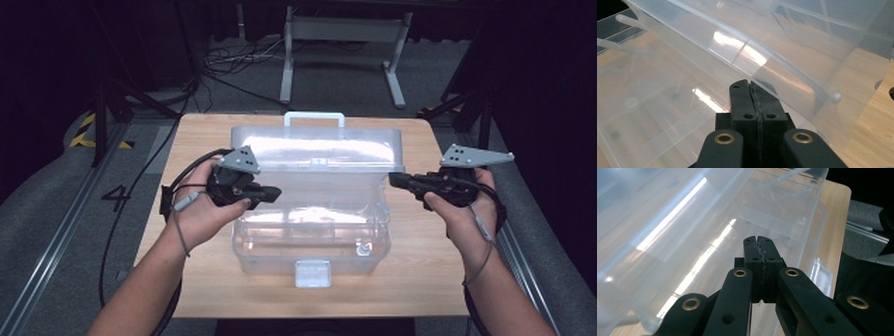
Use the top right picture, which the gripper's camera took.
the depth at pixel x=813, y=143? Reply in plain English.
Pixel x=813, y=143 appears at a camera distance of 6.8 cm.
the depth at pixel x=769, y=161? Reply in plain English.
Pixel x=769, y=161 appears at a camera distance of 8.1 cm.
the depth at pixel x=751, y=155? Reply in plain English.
Pixel x=751, y=155 appears at a camera distance of 8.0 cm.
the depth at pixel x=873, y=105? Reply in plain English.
Pixel x=873, y=105 appears at a camera distance of 40.1 cm.
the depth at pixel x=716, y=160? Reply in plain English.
Pixel x=716, y=160 appears at a camera distance of 6.1 cm.
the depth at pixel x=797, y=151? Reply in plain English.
Pixel x=797, y=151 appears at a camera distance of 6.5 cm.
